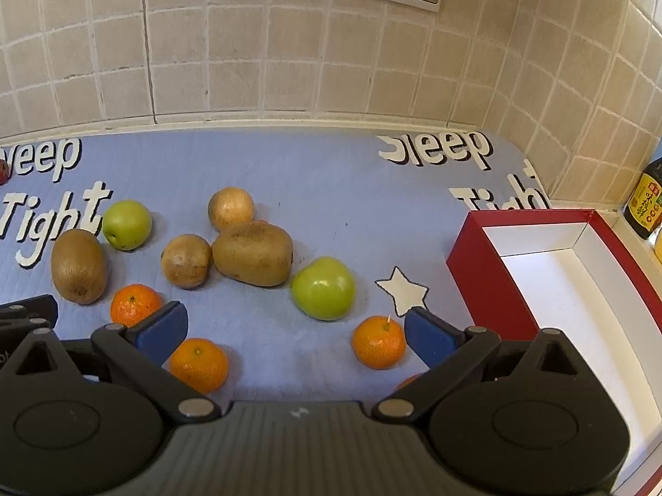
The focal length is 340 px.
<question>Which side of the green fruit at <322, 288> is the inner side, facing the small orange fruit at <135, 301>, in the image, left or right?
1. right 2. left</question>
<answer>2.</answer>
<question>In a horizontally flipped copy of this photo, is the green fruit at <322, 288> to the right or left of the small orange fruit at <135, 301>?
1. right 2. left</question>
<answer>2.</answer>
